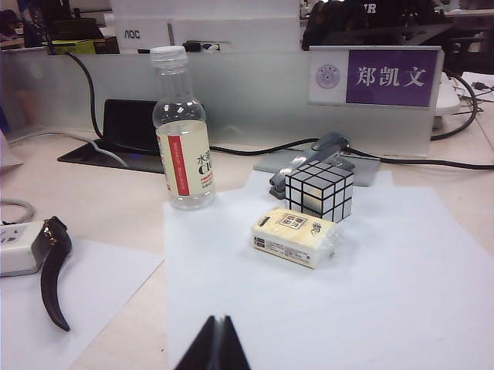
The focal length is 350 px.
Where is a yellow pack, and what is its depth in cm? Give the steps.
Pixel: (295, 236)
Edges: (255, 223), (334, 249)
Apparent size = sqrt((334 - 255)^2 + (249 - 223)^2) = 83 px
Actual size: about 8.6 cm
Distance = focal length * actual size / apparent size = 350 * 8.6 / 83 = 36.3 cm
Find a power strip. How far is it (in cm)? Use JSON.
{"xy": [15, 245], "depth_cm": 36.5}
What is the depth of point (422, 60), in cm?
49.5
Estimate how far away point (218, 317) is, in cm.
31.0
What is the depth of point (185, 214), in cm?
46.2
